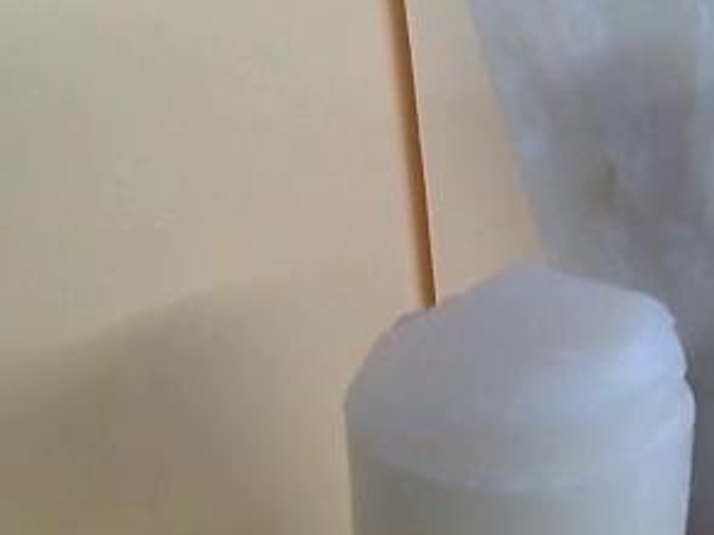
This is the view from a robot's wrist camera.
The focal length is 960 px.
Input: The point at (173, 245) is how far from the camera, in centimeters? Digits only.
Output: 10.2
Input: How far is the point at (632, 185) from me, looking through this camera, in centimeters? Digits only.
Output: 18.8
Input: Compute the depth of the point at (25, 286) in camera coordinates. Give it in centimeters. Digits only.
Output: 9.0
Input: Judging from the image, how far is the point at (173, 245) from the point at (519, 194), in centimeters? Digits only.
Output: 6.8
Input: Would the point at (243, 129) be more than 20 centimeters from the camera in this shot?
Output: no
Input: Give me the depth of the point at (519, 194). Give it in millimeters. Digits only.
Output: 152
